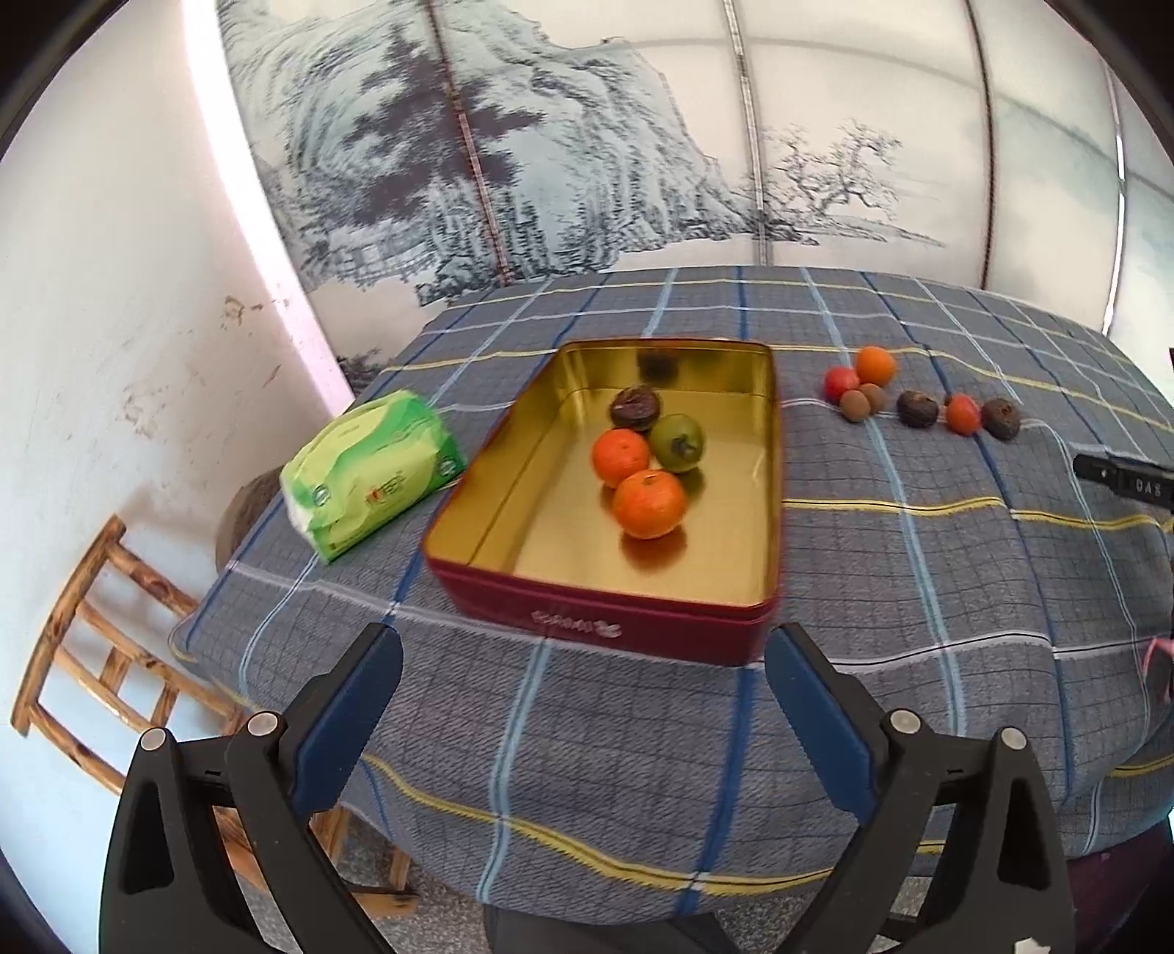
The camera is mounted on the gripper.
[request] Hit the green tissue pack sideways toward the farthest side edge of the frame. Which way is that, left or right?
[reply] Right
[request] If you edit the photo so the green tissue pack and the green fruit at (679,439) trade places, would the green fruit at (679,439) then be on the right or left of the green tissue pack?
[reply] Left
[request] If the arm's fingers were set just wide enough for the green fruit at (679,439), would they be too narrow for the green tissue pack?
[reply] Yes
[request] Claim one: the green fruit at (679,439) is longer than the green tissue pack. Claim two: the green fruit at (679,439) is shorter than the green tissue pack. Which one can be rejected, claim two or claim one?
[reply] Claim one
